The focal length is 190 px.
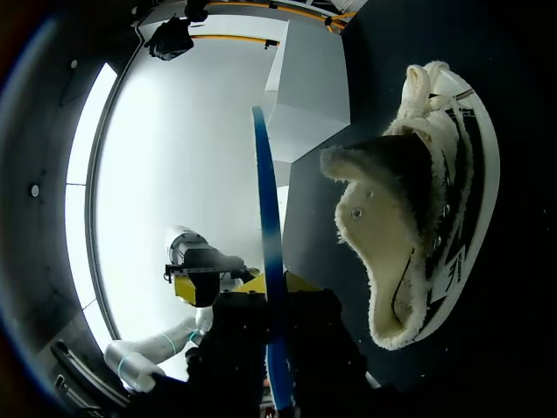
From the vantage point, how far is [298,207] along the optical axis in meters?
0.56

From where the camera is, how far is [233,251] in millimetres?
1516

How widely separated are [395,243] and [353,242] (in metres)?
0.04

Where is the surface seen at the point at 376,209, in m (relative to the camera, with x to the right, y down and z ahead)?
(0.077, 0.001, 0.132)

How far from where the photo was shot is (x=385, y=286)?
0.14 meters

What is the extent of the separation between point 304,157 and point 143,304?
6.376 ft

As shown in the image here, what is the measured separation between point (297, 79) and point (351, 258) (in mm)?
320

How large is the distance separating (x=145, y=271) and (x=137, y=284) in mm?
198

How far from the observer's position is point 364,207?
134mm

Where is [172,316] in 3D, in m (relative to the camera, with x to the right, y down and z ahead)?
(-1.023, 1.048, 1.351)

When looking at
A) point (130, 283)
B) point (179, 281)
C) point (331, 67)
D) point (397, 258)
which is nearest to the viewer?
point (397, 258)

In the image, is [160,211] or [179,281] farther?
[160,211]

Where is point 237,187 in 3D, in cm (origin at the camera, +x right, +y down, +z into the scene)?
(-33.2, -17.9, 147.8)

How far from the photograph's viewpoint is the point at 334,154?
0.275 ft

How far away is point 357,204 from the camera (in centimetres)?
13.5

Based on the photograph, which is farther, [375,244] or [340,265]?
[340,265]

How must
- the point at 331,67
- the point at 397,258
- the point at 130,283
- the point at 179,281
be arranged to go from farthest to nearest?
the point at 130,283, the point at 331,67, the point at 179,281, the point at 397,258

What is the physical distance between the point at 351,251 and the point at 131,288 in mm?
1989

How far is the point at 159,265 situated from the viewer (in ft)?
4.45

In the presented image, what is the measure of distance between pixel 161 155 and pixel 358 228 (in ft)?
5.43

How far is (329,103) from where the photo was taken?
11.24 inches

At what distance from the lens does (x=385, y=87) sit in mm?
194

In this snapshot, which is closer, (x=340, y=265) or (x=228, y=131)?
(x=340, y=265)
